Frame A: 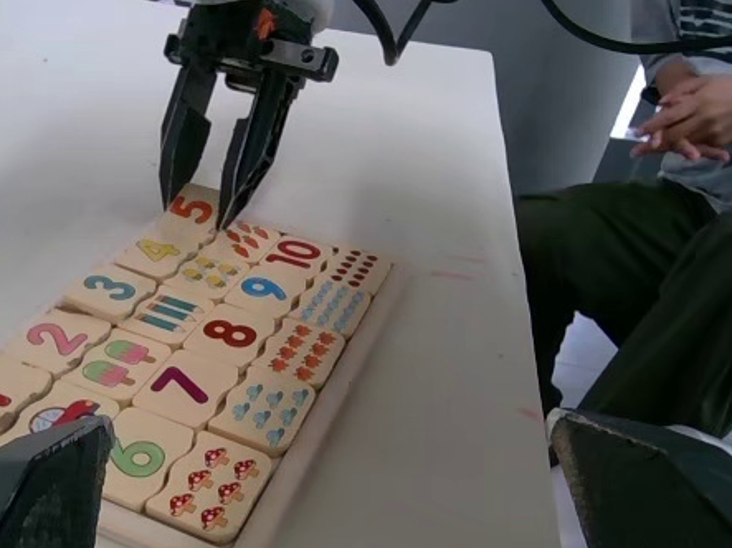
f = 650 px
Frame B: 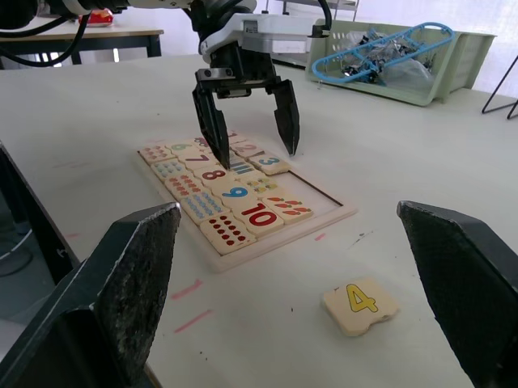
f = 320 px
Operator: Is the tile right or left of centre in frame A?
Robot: left
